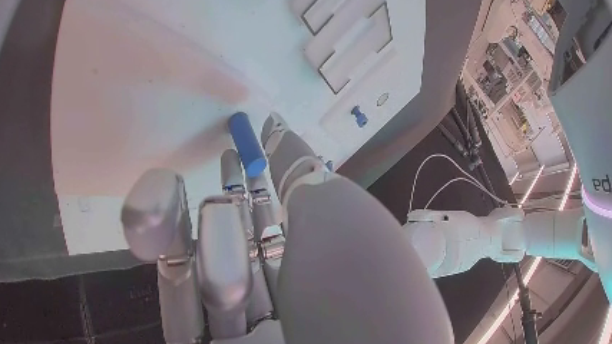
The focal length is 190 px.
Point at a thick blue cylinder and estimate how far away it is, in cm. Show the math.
Position in the image: (251, 152)
Endpoints: (235, 113), (259, 174)
Span in pixels = √((259 - 235)² + (174 - 113)²) = 66 px
Actual span ≈ 4.3 cm
Depth = focal length · actual span / span in pixels = 190 · 4.3 / 66 = 12.4 cm
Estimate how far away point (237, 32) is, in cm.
9.5
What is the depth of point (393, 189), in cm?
71.5
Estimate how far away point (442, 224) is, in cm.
31.9
